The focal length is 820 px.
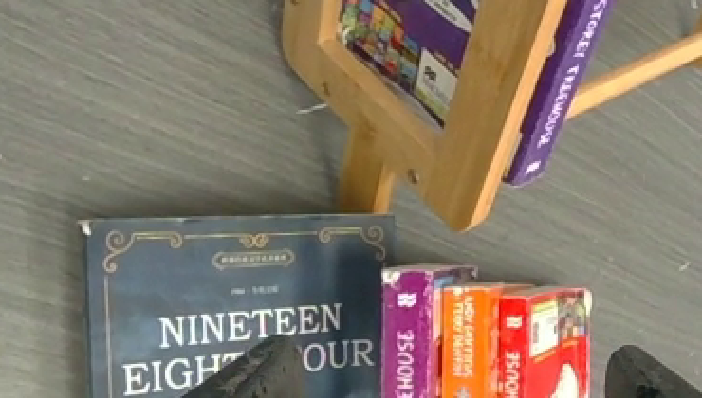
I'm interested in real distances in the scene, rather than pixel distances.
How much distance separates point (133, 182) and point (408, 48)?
14.6 centimetres

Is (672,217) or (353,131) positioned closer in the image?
(353,131)

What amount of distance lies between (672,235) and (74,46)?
1.470 feet

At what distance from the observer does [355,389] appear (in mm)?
416

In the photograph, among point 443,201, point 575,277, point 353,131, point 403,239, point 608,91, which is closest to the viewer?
point 443,201

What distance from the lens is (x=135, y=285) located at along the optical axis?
0.37 meters

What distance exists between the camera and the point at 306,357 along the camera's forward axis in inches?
15.91

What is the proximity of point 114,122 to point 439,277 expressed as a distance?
17.0 centimetres

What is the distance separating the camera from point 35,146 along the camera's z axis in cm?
39.0

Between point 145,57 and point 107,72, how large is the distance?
2.0cm

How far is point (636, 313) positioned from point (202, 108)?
36.0cm

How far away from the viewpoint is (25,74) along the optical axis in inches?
15.30

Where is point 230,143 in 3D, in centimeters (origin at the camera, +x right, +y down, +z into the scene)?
(-6.0, -2.8, 43.6)

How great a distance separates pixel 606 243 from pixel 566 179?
6.1cm

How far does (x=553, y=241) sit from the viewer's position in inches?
21.76

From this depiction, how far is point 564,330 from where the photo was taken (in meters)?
0.51

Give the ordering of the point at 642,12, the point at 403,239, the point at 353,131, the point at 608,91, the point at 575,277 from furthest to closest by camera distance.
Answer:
the point at 642,12 > the point at 575,277 > the point at 403,239 > the point at 608,91 > the point at 353,131

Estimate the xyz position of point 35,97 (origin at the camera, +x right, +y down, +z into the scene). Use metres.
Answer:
(-0.139, -0.044, 0.391)

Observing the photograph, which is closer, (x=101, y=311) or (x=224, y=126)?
(x=101, y=311)

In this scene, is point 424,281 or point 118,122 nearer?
point 424,281

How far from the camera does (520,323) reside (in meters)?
0.42

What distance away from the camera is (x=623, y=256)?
589 millimetres

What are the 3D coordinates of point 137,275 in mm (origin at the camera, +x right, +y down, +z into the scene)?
(-91, 34, 371)
